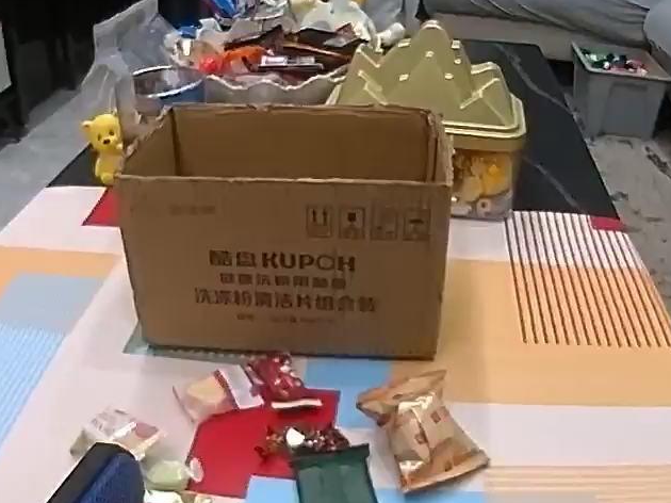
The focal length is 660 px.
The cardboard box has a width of 228 mm.
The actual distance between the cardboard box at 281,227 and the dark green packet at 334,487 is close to 173 mm.
